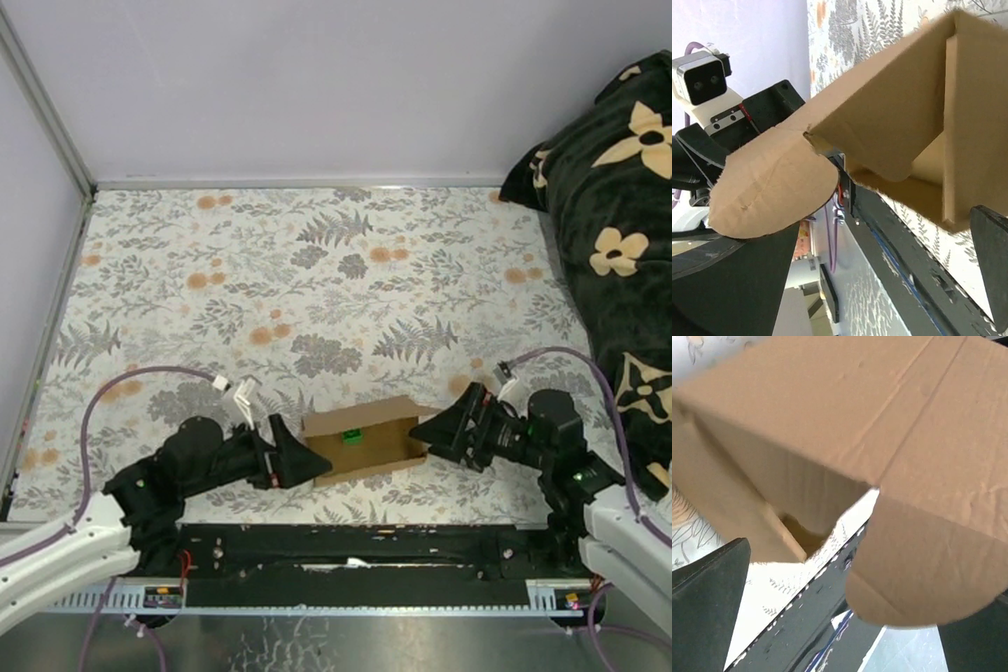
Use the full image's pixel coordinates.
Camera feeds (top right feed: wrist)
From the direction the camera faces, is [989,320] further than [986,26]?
Yes

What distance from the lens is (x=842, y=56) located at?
473 mm

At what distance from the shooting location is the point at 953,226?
0.470 feet

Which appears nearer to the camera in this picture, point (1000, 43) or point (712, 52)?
point (1000, 43)

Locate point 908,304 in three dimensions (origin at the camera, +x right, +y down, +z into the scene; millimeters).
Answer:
(77, 153, 330)

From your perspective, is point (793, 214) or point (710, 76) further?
point (710, 76)

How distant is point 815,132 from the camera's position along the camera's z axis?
0.127 m

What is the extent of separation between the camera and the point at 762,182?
0.114 meters

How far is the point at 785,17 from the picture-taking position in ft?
2.372

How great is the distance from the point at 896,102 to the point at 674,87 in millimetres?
278

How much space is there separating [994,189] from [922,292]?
0.188m

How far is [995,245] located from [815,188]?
0.232ft

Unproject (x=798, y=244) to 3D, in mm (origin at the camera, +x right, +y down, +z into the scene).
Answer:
(-136, 259, 1049)

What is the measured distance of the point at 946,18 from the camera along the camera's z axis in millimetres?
132

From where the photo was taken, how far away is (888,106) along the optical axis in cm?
13.4

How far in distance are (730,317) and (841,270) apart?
57.7 centimetres

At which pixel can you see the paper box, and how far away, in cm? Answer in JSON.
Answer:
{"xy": [989, 105], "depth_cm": 14.0}

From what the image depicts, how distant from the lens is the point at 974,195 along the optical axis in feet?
0.473
